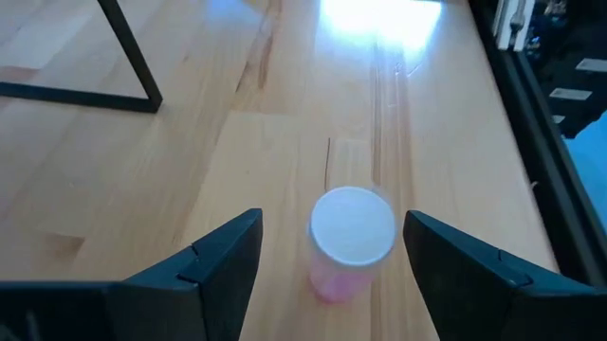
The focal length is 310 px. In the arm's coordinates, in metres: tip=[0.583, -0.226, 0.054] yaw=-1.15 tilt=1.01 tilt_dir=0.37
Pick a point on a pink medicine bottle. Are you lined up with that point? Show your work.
Pink medicine bottle: at (351, 232)
Going straight down, the gripper lands at: (334, 226)
Gap right in the image ≈ 0.003 m
Gap up in the image ≈ -0.009 m
Image right, in the arm's axes = (cos(yaw), sin(yaw)) = (cos(-1.15), sin(-1.15)) = (0.408, -0.913)
Image up, in the arm's axes = (-sin(yaw), cos(yaw)) = (0.913, 0.408)
Move = gap right × image right + gap up × image up = 0.003 × (0.408, -0.913) + (-0.009) × (0.913, 0.408) = (-0.007, -0.006) m
Goal = tip + move = (0.583, -0.226) + (-0.007, -0.006) = (0.576, -0.232) m
Distance to move = √((-0.007)² + (-0.006)²) = 0.009 m
Lined up (within 0.02 m)? 0.009 < 0.02, so yes
